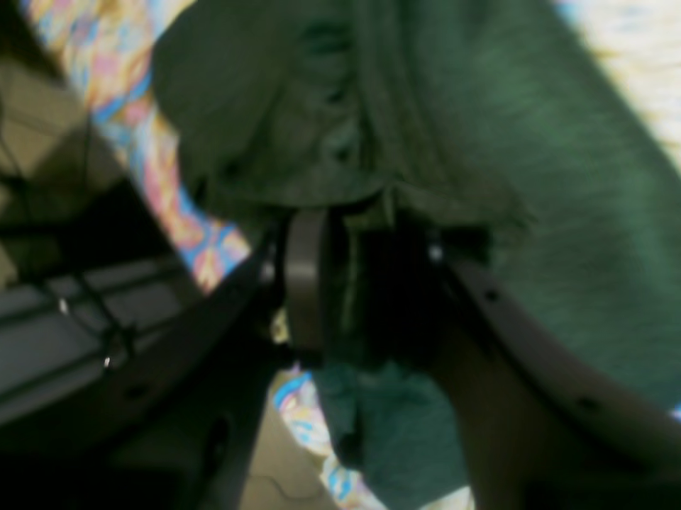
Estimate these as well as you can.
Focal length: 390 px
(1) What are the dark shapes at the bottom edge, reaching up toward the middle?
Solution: They look like the gripper's own dark fingers, out of focus.
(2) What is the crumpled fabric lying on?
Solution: It's lying on a surface with a colourful, multicoloured pattern.
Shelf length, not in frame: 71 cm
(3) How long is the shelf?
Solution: The shelf is 71 cm long.
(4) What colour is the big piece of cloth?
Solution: Dark green
(5) Which one is deeper in the image, the spot at (540,212) or point (266,184)?
Solution: point (266,184)
